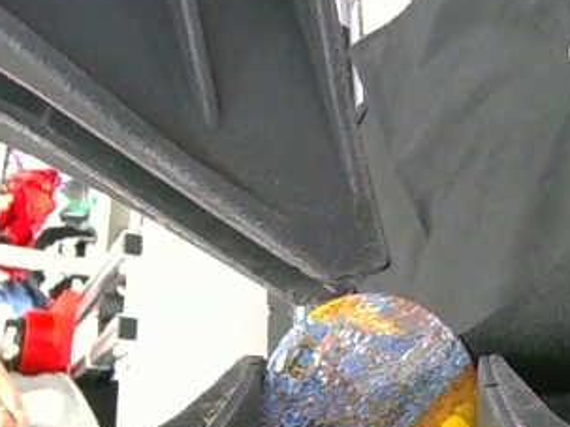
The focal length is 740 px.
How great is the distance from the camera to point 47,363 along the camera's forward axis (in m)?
1.200

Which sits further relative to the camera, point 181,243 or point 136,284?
point 136,284

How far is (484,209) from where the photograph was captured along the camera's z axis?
0.374 m

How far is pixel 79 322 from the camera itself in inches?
47.81

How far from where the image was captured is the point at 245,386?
0.416 ft

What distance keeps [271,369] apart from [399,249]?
0.312 metres

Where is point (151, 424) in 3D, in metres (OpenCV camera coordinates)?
(-0.147, 0.235, 0.837)

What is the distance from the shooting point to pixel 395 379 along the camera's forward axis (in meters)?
0.135

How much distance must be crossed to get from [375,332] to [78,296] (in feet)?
3.871

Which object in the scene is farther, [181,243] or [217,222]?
[181,243]

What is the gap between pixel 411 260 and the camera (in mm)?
431

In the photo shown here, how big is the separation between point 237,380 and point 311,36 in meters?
0.061

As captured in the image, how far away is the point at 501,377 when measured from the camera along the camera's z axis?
0.409 ft

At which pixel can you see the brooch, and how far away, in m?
[367,411], 0.133 m

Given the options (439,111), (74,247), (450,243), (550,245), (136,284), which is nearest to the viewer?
(550,245)

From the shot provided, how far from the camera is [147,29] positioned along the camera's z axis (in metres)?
0.124

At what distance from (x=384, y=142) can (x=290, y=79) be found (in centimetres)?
33.9

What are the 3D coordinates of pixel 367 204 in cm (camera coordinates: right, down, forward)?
(1.4, -0.2, 12.6)
